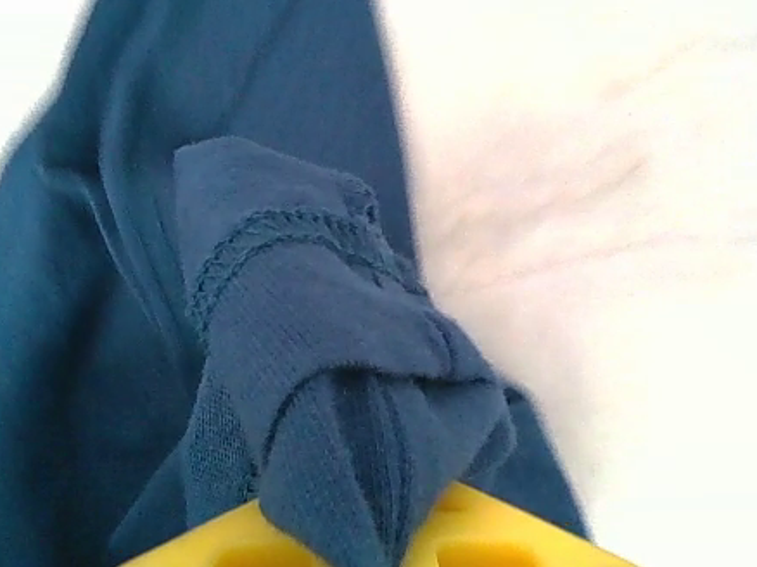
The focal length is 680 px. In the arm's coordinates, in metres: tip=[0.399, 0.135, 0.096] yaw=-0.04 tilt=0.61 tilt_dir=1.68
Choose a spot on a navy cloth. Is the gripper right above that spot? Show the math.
Navy cloth: at (31, 431)
Going straight down, the gripper lands at: (407, 430)
Gap right in the image ≈ -0.093 m
Gap up in the image ≈ 0.001 m
Image right, in the arm's axes = (cos(yaw), sin(yaw)) = (cos(-0.04), sin(-0.04)) = (0.999, -0.040)
Image up, in the arm's axes = (-sin(yaw), cos(yaw)) = (0.040, 0.999)
Move = gap right × image right + gap up × image up = -0.093 × (0.999, -0.040) + 0.001 × (0.040, 0.999) = (-0.093, 0.005) m
Goal = tip + move = (0.399, 0.135) + (-0.093, 0.005) = (0.306, 0.140) m
Distance to move = √((-0.093)² + 0.005²) = 0.093 m
Lined up (within 0.02 m)? 0.093 ≥ 0.02, so no
